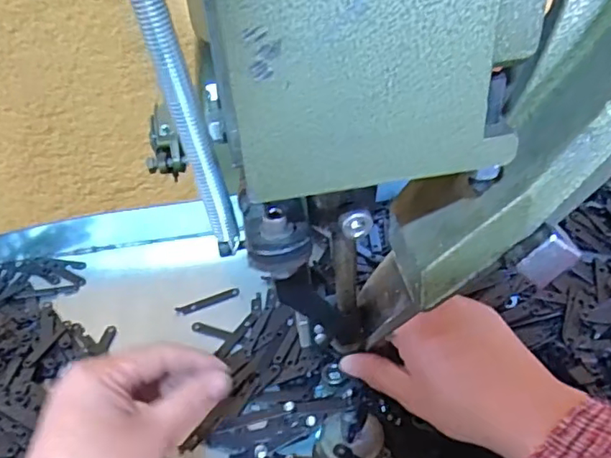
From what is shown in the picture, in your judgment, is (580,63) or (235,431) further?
(235,431)

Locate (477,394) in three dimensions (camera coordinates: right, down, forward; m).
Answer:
(0.091, 0.088, 0.302)

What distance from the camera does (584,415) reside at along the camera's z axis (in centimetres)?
28.4

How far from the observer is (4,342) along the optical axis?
0.437 metres

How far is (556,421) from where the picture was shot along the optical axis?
0.928ft

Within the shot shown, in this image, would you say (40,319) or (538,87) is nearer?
(538,87)

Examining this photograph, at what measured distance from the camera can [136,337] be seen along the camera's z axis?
453 millimetres

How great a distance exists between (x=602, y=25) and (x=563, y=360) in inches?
9.82

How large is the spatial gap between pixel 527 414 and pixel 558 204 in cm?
13.1

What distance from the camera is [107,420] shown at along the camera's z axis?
27.8 centimetres

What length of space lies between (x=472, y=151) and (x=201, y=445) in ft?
0.925

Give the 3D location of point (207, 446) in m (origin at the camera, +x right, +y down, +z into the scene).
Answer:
(-0.065, 0.144, 0.377)

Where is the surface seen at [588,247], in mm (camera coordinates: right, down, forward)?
(224, 15, 453)

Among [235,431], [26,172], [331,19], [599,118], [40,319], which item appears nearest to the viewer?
[331,19]

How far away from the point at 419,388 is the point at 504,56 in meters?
0.208

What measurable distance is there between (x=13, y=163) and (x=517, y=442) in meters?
1.269

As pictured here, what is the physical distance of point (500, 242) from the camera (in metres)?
0.219

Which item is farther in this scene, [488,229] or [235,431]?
[235,431]

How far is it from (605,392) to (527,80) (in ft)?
0.813

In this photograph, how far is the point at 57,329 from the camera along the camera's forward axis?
458mm

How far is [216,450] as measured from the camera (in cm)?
37.4

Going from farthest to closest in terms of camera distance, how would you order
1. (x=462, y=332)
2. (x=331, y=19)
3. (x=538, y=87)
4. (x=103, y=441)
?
(x=462, y=332)
(x=103, y=441)
(x=538, y=87)
(x=331, y=19)

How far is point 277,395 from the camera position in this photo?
0.401m
